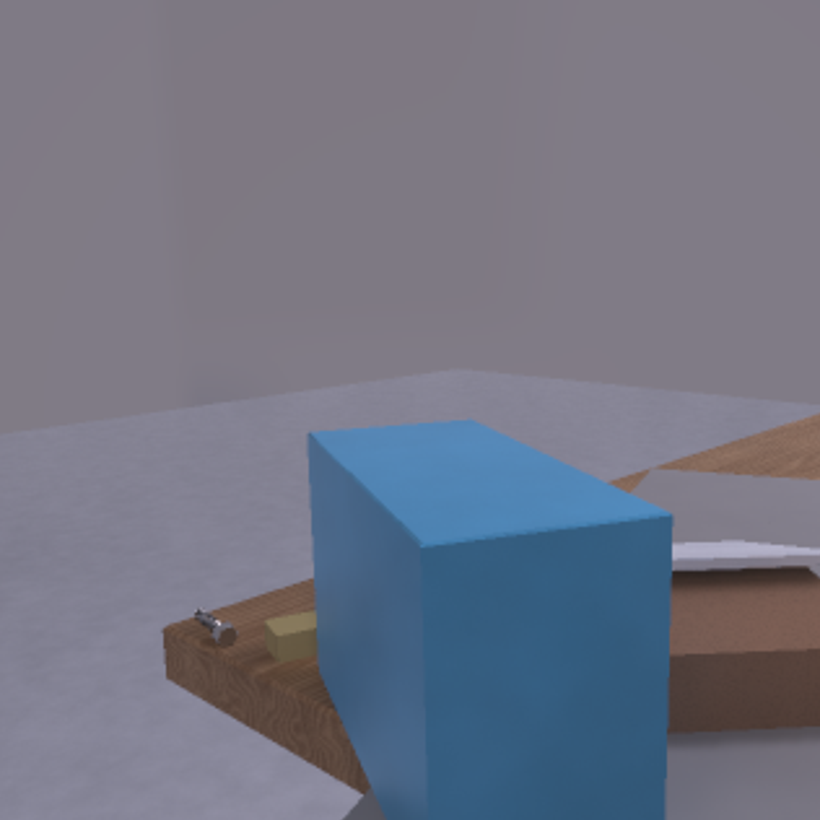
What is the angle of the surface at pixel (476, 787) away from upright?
0 deg
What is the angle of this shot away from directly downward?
81 deg
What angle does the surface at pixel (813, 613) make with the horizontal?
0 deg
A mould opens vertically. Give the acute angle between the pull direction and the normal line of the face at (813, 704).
90 deg
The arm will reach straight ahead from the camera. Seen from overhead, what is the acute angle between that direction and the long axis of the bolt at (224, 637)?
33 deg
